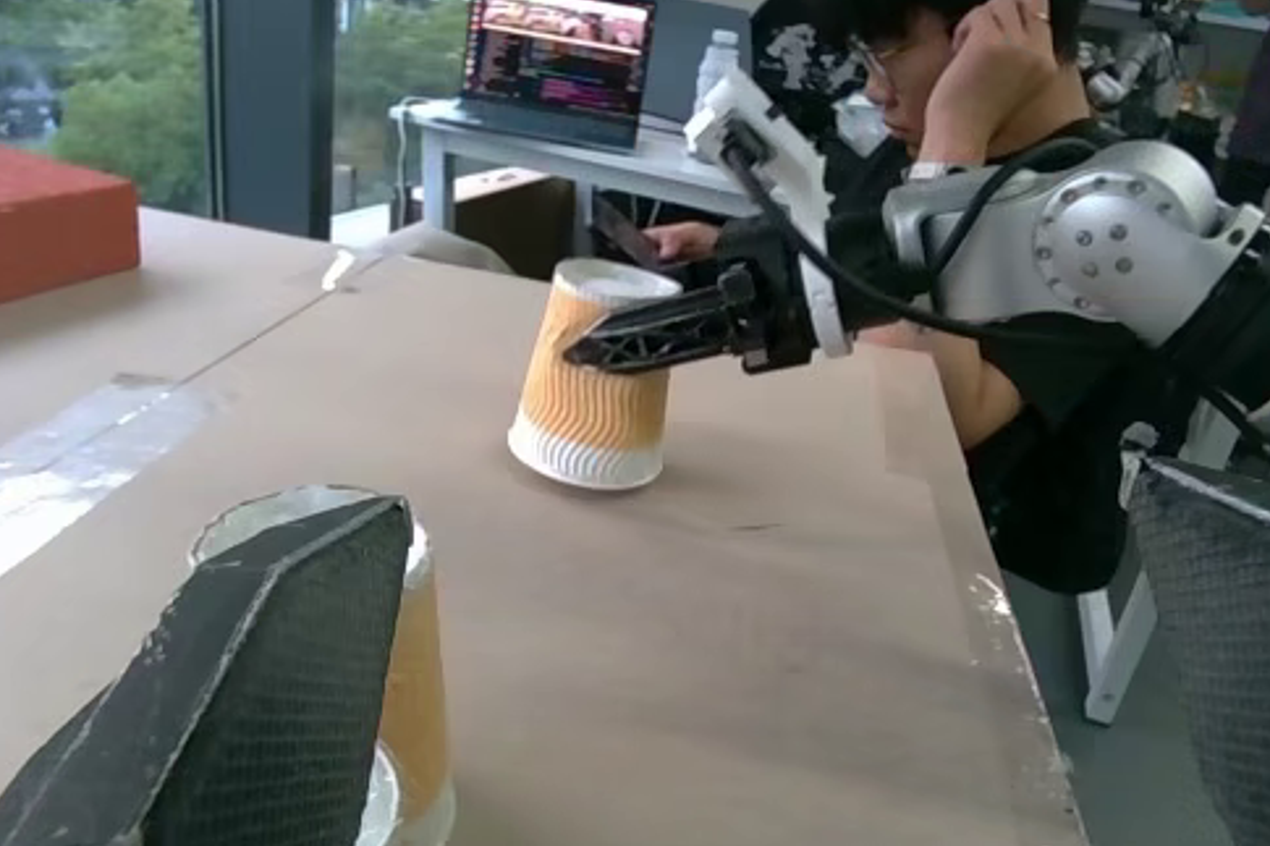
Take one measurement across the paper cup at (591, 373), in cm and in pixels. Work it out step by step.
Physical size: about 5.9 cm
Edge pixels: (531, 361), (667, 389)
Size in pixels = sqrt((667 - 531)^2 + (389 - 361)^2) = 139 px
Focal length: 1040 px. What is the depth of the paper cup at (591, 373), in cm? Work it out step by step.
Distance = focal length * physical size / size in pixels = 1040 * 5.9 / 139 = 44.1 cm
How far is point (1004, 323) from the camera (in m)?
0.380
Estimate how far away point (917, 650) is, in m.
0.380
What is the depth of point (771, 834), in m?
0.289
